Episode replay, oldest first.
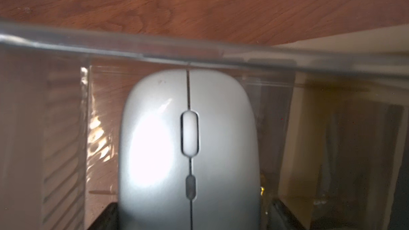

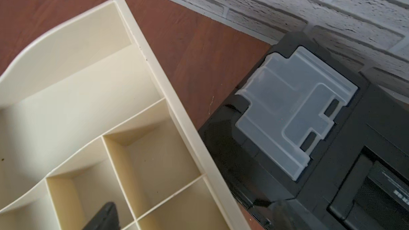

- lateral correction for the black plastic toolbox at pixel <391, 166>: right
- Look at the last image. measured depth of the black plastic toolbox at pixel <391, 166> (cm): 23
